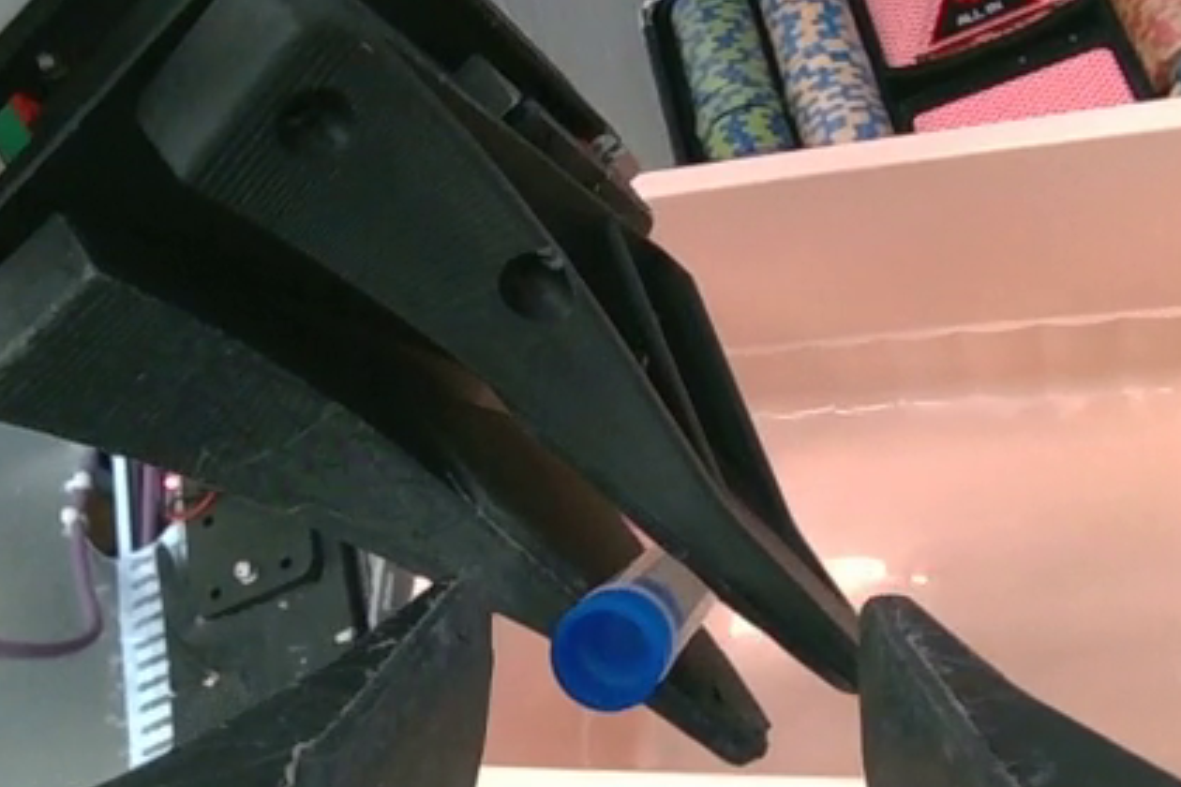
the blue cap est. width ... 1.4cm.
